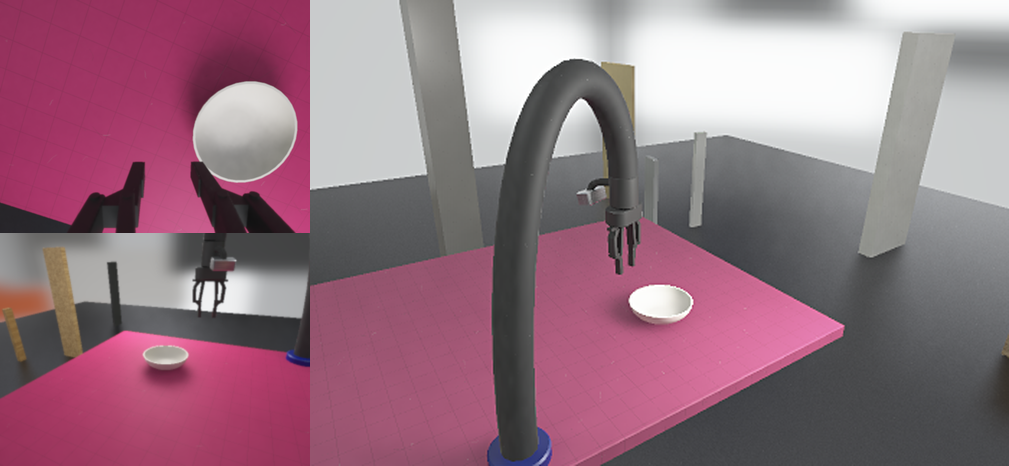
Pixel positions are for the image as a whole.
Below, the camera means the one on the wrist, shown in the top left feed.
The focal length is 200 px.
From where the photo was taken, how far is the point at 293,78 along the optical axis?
282 millimetres

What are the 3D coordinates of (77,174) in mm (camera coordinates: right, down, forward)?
(-120, 89, 305)

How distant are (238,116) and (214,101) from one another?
1.89 inches

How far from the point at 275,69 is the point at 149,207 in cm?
28.5

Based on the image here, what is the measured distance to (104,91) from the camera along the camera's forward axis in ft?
0.915

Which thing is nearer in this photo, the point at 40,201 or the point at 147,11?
the point at 147,11

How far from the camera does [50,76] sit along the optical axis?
0.272 m

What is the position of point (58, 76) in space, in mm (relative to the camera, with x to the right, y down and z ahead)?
(-135, -56, 273)

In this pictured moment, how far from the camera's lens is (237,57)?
0.274 meters

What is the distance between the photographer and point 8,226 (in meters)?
1.281

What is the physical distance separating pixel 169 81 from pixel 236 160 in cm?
15.5

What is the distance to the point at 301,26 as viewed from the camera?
0.878ft

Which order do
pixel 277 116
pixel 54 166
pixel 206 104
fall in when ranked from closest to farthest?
pixel 206 104 < pixel 277 116 < pixel 54 166

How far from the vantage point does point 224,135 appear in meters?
0.293

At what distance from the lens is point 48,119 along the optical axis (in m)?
0.285

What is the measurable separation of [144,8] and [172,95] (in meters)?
0.121

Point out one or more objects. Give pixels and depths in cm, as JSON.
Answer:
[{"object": "bowl", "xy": [245, 131], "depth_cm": 29.3}]

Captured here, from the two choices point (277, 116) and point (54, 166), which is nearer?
point (277, 116)
